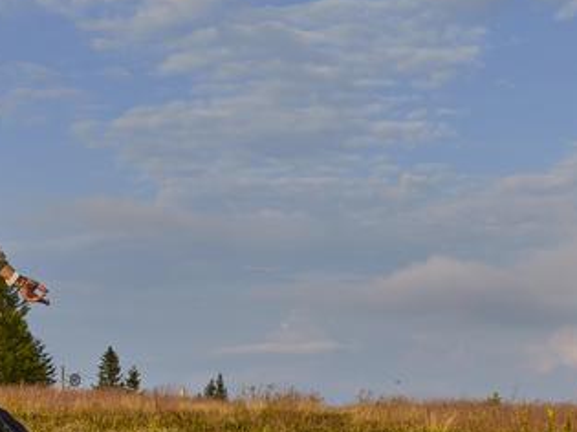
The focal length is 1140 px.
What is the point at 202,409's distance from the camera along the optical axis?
1783 cm

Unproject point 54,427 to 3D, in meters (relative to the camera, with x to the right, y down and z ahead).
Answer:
(-3.20, 2.89, 15.49)

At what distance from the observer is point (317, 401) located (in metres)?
19.3

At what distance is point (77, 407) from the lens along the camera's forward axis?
57.6 feet

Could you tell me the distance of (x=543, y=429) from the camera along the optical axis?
56.2ft

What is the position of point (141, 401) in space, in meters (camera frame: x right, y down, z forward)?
(-2.42, 3.07, 18.73)

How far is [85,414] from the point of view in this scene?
16892 mm

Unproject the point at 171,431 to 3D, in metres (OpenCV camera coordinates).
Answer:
(-1.60, 2.93, 15.44)

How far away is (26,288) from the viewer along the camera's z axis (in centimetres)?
666

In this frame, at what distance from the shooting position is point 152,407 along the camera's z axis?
58.7 ft

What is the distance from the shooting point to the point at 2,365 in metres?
48.0

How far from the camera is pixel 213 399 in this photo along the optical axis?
2037cm
